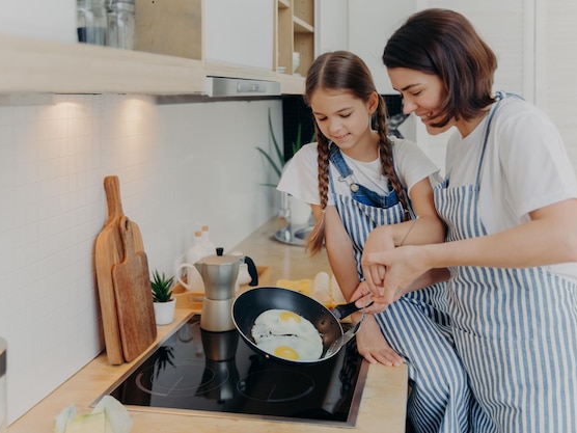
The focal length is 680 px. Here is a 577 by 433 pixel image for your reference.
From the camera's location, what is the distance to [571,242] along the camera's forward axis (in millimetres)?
1181

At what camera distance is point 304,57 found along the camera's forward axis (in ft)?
9.39

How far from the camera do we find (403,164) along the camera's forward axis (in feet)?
5.60

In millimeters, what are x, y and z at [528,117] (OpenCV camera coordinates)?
(448, -184, 1263)

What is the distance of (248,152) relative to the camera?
2.83m

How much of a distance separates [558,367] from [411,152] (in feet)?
2.08

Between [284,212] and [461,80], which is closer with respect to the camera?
[461,80]

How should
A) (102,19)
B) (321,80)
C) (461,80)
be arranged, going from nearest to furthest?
(102,19)
(461,80)
(321,80)

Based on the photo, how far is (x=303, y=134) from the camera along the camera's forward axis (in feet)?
11.3

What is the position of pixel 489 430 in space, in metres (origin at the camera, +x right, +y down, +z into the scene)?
(0.44, 0.47, 1.50)

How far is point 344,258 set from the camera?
1716 mm

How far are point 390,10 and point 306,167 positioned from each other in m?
1.32

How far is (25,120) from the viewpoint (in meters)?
1.20

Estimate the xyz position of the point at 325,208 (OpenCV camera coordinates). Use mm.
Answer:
(94, -21, 1727)

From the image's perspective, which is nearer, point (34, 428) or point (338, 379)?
point (34, 428)

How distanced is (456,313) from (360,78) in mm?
594

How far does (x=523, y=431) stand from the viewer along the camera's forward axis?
1.36 metres

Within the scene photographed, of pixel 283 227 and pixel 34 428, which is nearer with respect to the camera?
pixel 34 428

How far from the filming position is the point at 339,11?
9.38 feet

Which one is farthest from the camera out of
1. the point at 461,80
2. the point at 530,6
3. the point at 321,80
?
the point at 530,6

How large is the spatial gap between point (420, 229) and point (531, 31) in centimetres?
167

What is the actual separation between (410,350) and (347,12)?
176 cm

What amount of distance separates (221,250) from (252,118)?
4.05 feet
